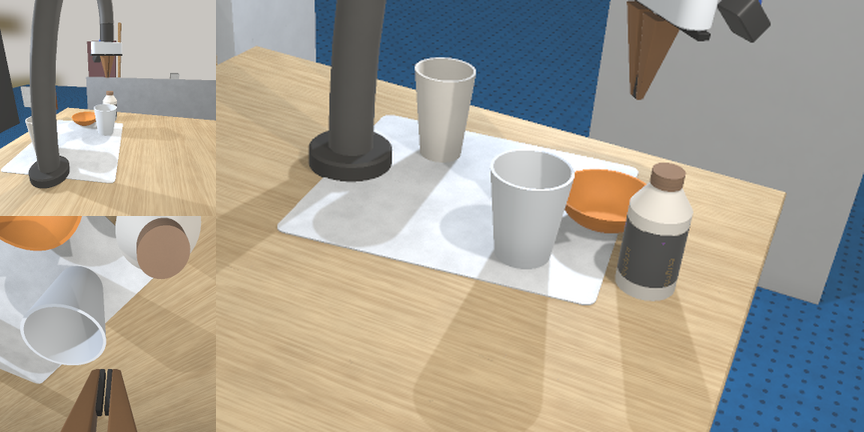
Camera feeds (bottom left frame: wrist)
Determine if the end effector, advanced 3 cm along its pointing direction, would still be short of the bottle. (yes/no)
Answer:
yes
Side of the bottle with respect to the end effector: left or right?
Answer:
right
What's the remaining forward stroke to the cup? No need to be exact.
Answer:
14 cm
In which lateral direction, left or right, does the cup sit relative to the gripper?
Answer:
left
